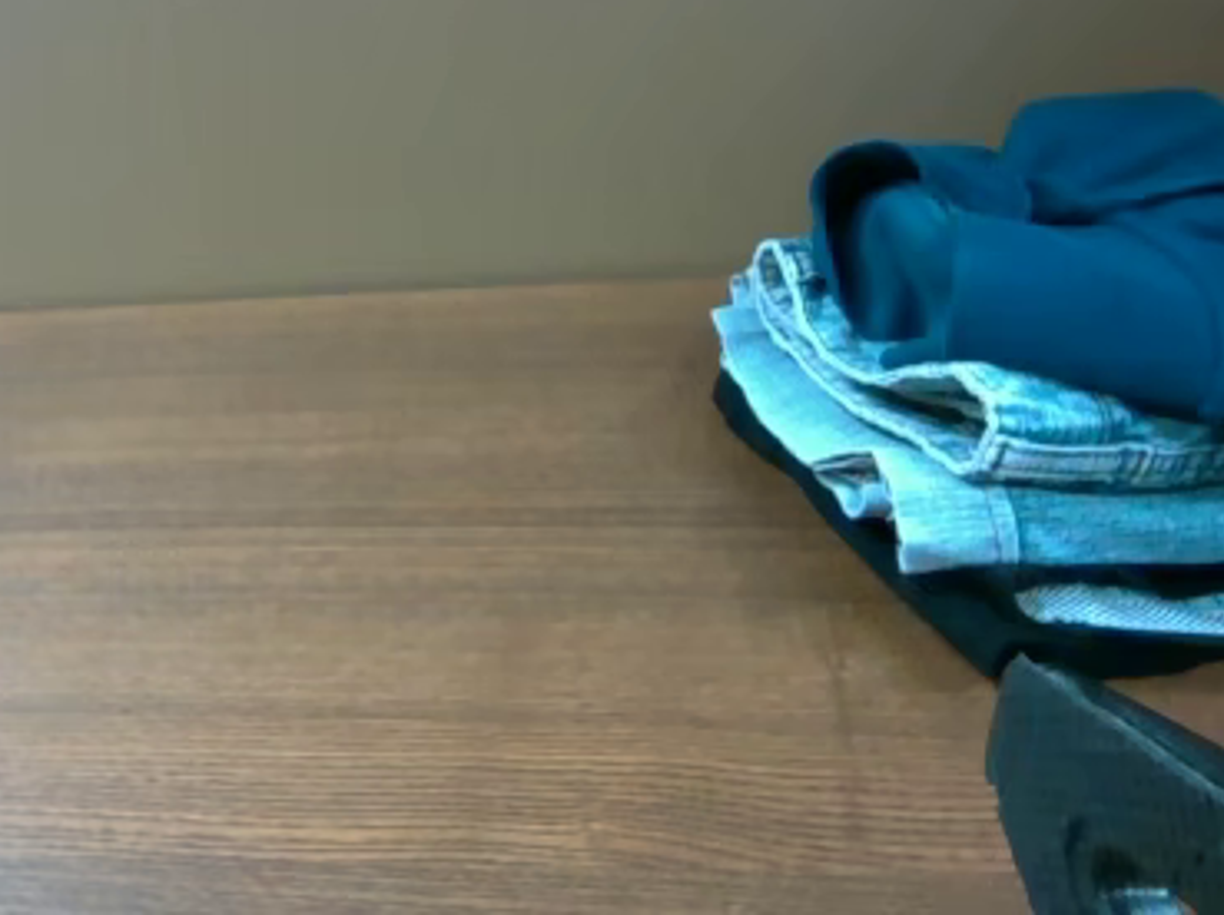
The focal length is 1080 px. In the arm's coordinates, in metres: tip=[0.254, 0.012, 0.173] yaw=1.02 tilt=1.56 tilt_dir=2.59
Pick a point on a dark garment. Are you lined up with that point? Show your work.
Dark garment: at (1212, 266)
Where the gripper would land if lowered vertically: below the picture
Offset right in the picture ≈ 0.210 m
Offset up in the picture ≈ 0.231 m
Picture right, in the arm's axes = (cos(yaw), sin(yaw)) = (cos(1.02), sin(1.02)) = (0.523, 0.852)
Picture up, in the arm's axes = (-sin(yaw), cos(yaw)) = (-0.852, 0.523)
Move = offset right * picture right + offset up * picture up = 0.210 * (0.523, 0.852) + 0.231 * (-0.852, 0.523) = (-0.087, 0.300) m
Goal = tip + move = (0.254, 0.012) + (-0.087, 0.300) = (0.167, 0.312) m
Distance to move = sqrt((-0.087)^2 + 0.300^2) = 0.312 m
Lined up (within 0.02 m)? 0.312 >= 0.02, so no
